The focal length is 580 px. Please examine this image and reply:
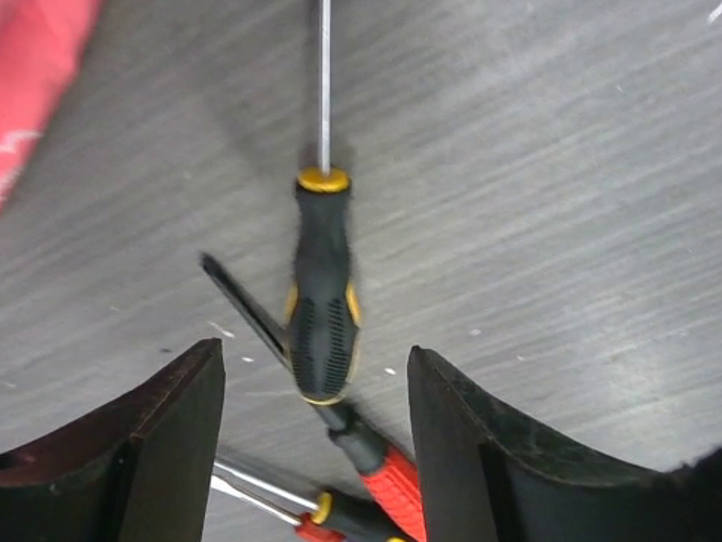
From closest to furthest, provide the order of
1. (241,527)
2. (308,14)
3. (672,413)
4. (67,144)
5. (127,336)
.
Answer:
(308,14) → (67,144) → (127,336) → (672,413) → (241,527)

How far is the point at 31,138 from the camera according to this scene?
0.519 feet

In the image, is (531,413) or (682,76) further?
(531,413)

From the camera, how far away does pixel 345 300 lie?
18.6 centimetres

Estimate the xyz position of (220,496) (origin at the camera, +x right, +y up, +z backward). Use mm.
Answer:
(-69, -111, -279)

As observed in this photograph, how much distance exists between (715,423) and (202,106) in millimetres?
233

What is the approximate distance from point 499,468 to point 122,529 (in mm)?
47

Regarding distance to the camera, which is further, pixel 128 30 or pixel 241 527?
pixel 241 527

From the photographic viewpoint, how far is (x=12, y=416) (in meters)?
0.25

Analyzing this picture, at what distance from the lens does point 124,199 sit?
0.607 ft

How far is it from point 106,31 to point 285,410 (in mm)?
156

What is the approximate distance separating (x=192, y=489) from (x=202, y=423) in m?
0.01

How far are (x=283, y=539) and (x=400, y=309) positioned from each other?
165 mm

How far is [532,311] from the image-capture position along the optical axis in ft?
0.69

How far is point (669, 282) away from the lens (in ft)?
0.67

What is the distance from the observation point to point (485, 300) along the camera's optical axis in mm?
208

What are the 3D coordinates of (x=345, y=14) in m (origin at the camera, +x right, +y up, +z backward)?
(-0.004, 0.067, -0.154)

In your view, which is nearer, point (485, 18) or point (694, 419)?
point (485, 18)

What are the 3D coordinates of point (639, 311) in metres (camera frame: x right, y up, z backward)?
(0.098, -0.014, -0.211)

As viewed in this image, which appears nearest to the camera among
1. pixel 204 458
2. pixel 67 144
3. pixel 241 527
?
pixel 204 458

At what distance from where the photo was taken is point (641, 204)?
0.612ft

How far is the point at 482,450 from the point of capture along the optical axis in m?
0.08

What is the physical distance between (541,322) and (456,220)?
0.180 feet
